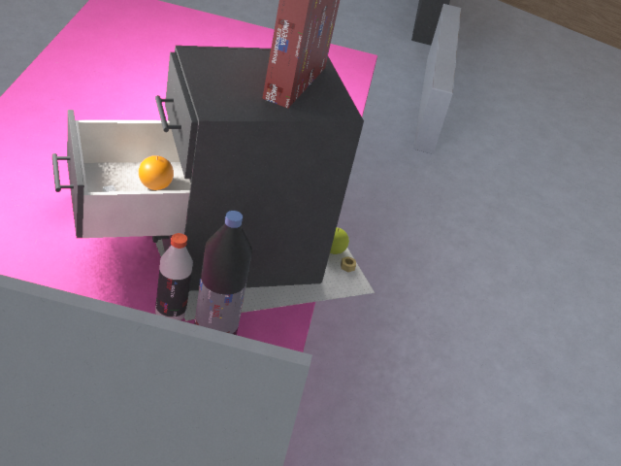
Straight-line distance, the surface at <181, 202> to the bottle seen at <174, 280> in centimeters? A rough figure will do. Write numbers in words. fifteen centimetres
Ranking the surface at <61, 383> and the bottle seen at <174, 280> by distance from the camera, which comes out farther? the bottle seen at <174, 280>
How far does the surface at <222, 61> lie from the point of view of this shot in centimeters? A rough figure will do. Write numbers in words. one hundred eighty-two centimetres
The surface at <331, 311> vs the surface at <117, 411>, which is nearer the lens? the surface at <117, 411>
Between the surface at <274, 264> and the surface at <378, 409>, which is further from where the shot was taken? the surface at <378, 409>
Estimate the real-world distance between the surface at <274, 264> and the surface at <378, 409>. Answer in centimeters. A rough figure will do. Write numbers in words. eighty-seven centimetres
